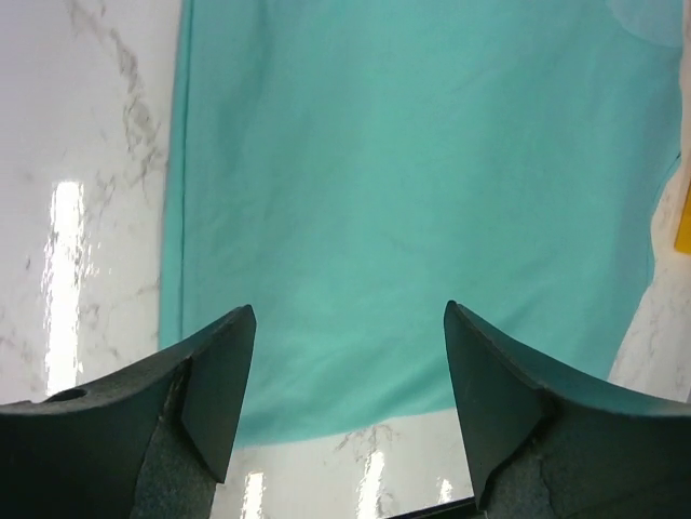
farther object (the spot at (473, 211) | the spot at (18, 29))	spot at (473, 211)
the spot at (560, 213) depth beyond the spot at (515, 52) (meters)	0.072
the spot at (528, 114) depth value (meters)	0.419
